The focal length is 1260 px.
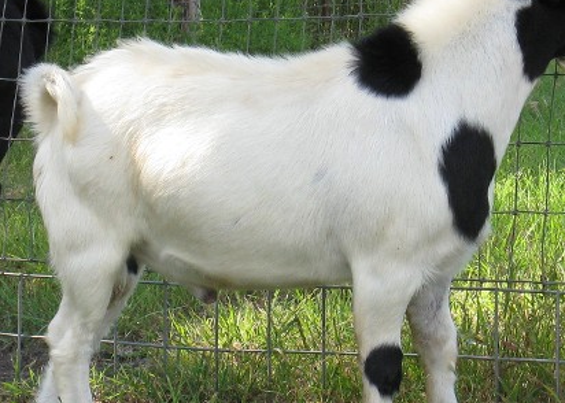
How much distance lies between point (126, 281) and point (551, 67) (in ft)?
13.8

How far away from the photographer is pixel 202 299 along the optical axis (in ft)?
12.8

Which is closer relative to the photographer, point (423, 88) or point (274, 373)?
point (423, 88)

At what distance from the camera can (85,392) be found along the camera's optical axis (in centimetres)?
385

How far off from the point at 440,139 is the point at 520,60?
14.8 inches

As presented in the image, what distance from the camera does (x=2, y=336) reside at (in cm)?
494

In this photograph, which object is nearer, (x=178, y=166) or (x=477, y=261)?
(x=178, y=166)

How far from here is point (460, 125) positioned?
358cm

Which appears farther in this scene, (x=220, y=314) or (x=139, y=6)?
(x=139, y=6)

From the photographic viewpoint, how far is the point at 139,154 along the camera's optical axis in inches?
145

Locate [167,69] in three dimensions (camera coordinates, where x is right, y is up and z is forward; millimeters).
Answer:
(-348, 402, 3832)

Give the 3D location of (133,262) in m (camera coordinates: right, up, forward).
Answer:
(-0.46, -0.19, 3.92)

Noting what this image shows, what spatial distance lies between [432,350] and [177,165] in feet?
3.23

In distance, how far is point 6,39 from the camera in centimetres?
604

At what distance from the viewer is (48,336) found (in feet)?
12.8

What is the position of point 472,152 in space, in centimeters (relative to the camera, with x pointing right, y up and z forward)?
(54, 14, 357)

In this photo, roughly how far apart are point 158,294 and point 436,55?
209cm

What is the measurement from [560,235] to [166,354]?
1850 mm

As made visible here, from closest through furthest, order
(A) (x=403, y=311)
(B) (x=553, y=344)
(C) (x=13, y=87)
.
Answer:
(A) (x=403, y=311) < (B) (x=553, y=344) < (C) (x=13, y=87)

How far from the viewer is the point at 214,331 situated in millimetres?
4540

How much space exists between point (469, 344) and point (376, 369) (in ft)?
2.78

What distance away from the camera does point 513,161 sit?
6.88m

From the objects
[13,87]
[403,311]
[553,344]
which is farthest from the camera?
[13,87]
